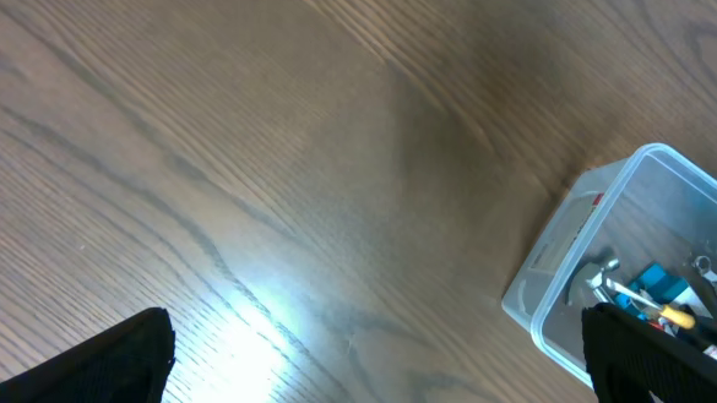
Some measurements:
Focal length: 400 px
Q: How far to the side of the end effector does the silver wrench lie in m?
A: Right: 0.318 metres.
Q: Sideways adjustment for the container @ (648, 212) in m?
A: Right: 0.262 metres.
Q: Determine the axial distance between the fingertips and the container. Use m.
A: 0.278 metres.
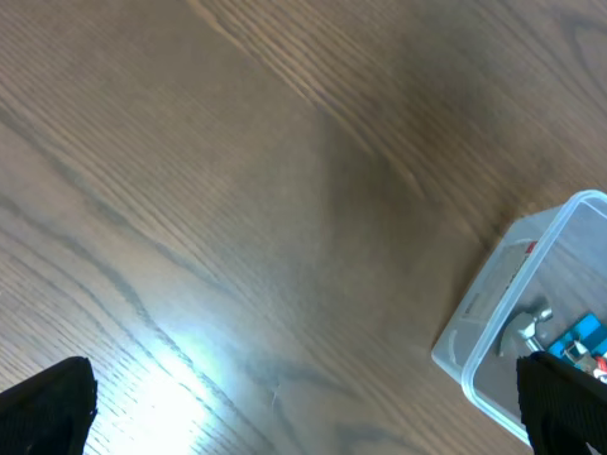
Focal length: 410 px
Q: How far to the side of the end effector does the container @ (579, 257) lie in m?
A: Right: 0.256 metres.
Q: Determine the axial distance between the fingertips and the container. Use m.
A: 0.279 metres.
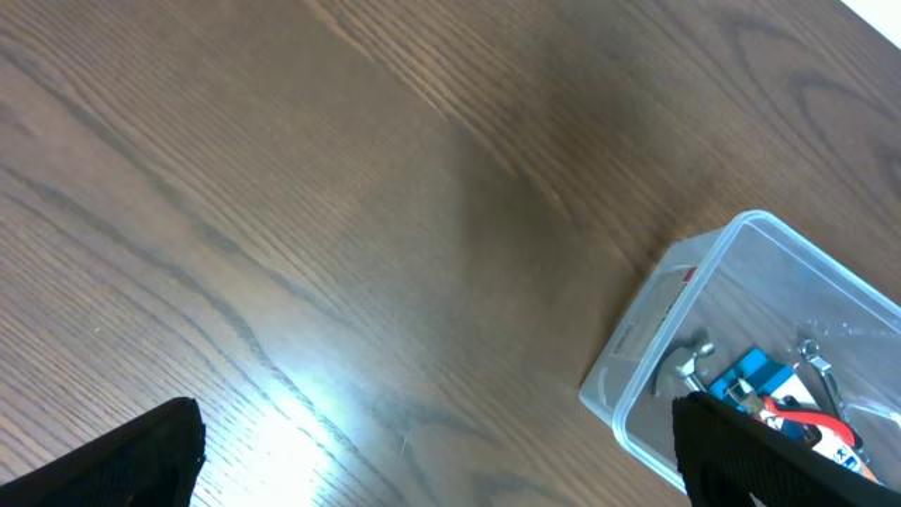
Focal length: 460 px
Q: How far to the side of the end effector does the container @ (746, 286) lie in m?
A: Right: 0.260 metres.
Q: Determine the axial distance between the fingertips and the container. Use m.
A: 0.279 metres.
